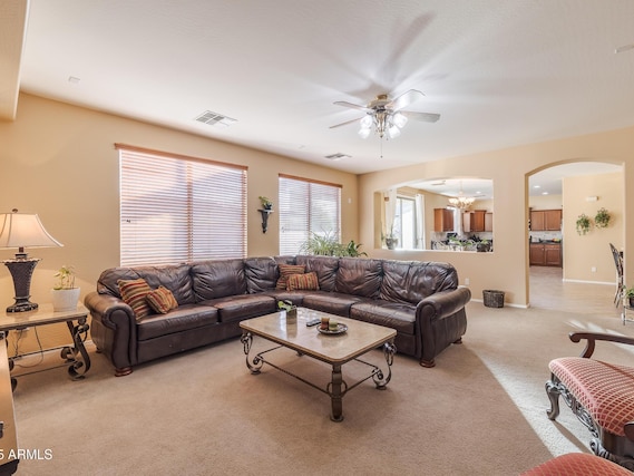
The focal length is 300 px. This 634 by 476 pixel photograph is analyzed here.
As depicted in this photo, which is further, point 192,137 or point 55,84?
point 192,137

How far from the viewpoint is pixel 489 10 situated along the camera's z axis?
6.40 ft

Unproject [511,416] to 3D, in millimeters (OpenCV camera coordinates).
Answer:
(1402, 1276, 2066)

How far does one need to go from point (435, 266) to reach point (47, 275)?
14.9ft

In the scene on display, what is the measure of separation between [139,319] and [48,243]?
3.50ft

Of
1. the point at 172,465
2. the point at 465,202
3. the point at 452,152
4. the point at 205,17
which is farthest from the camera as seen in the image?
the point at 465,202

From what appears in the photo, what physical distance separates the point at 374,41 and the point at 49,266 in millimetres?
4128

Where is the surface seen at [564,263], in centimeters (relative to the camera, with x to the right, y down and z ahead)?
(675, 70, 778)

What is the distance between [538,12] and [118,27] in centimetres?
296

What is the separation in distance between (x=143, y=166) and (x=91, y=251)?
127cm

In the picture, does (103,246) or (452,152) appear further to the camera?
(452,152)

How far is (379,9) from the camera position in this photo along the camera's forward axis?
1.98 m

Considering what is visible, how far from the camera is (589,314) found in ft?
14.9

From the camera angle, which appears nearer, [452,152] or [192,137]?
[192,137]

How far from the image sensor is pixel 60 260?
358 cm

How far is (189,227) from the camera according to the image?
4.61 m

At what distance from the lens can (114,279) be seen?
3.49 metres

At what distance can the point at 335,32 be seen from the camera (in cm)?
222

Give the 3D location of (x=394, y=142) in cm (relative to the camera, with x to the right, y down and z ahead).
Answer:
(131, -159, 487)

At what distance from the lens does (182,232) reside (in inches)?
179

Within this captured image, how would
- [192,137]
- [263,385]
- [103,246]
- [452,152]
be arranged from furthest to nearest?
1. [452,152]
2. [192,137]
3. [103,246]
4. [263,385]

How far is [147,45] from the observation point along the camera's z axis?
2.43 metres

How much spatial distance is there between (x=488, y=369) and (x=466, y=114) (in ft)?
9.72
